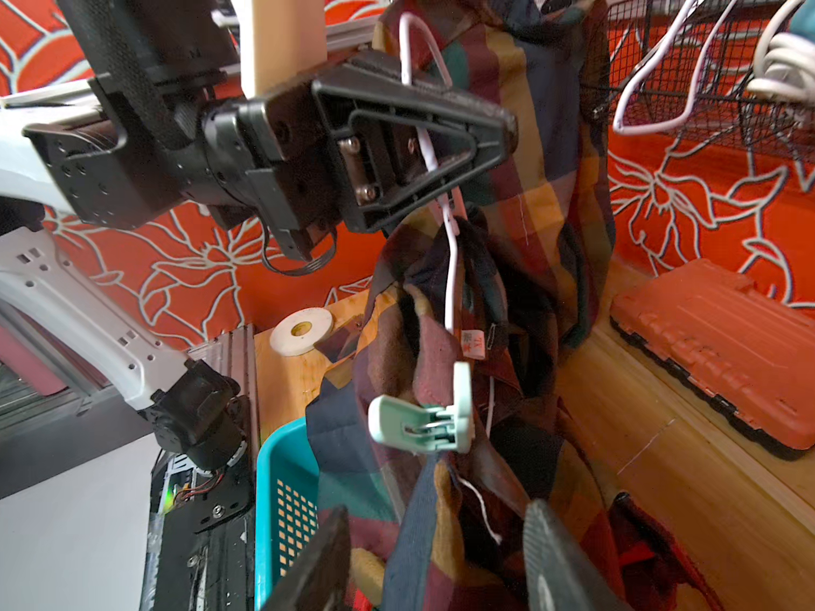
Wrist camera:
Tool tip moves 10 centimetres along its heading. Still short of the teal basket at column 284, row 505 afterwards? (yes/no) Yes.
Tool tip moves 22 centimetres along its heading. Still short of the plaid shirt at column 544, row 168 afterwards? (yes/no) Yes.
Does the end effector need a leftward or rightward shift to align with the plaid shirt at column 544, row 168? right
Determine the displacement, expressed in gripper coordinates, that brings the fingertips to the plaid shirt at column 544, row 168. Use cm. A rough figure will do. right by 12 / up by 4 / forward by 39
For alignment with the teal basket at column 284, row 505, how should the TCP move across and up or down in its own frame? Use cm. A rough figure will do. left by 16 / down by 23
